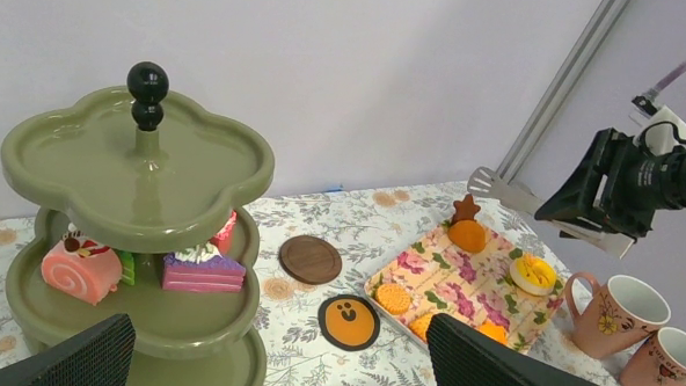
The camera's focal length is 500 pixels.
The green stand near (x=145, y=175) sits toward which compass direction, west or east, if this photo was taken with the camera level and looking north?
West
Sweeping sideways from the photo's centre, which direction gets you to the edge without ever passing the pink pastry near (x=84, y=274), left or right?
Right
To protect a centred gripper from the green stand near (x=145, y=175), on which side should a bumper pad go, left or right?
Left
